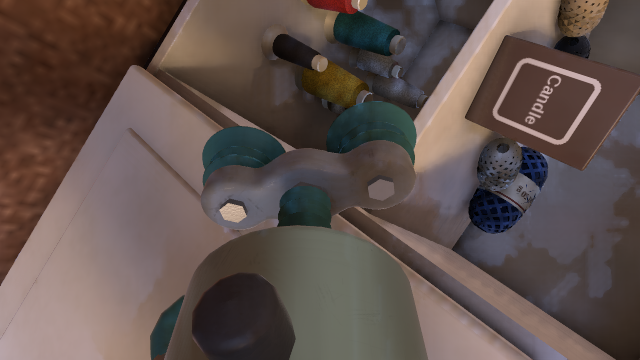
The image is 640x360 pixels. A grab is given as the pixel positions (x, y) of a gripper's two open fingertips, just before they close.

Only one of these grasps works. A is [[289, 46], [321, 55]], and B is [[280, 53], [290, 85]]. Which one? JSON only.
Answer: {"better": "A", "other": "misses"}

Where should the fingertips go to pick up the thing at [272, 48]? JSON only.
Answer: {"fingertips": [[295, 83], [312, 25]]}

